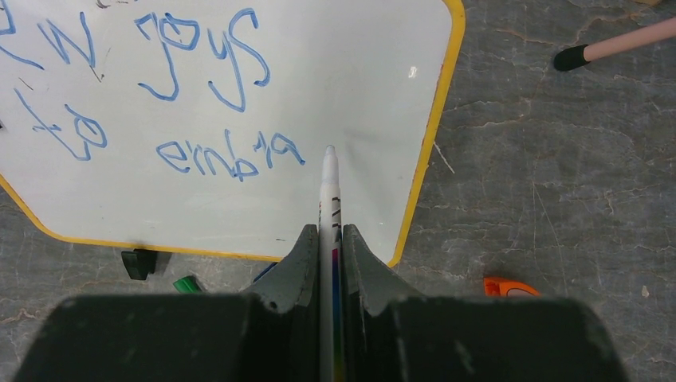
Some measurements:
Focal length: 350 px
Question: closest to cam between the point at column 646, row 114 and the point at column 241, row 33?
Answer: the point at column 241, row 33

Question: Depth to the point at column 556, row 47, please. (in centimeters) Spell it out.
Answer: thirty-three centimetres

Question: Now find how far the point at column 453, row 231 is from the point at column 640, row 24. (in centimeters) Spell it out.
Answer: twenty-eight centimetres

